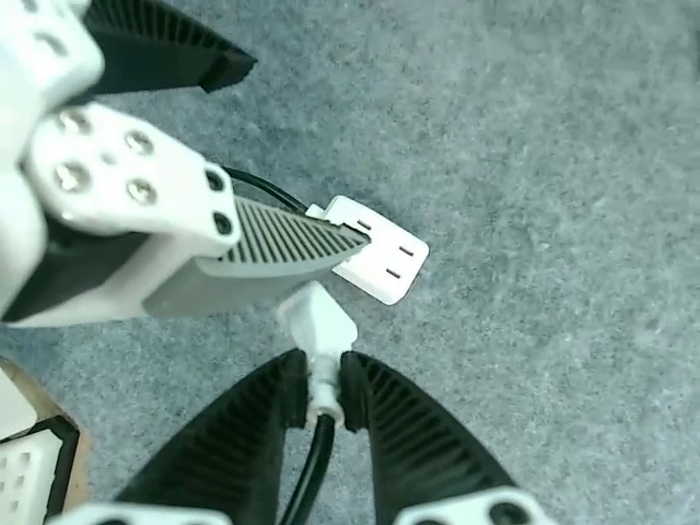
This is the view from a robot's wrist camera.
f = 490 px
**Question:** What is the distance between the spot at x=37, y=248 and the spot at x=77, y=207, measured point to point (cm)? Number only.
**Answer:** 0.9

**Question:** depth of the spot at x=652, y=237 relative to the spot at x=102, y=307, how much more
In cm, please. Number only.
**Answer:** 13.0

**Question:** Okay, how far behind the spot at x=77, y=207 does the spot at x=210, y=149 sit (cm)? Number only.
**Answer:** 15.2

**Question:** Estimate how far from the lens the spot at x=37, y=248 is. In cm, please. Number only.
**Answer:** 8.1

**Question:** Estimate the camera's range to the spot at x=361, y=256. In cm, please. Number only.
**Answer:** 21.5

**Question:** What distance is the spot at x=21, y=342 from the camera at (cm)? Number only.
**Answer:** 22.8

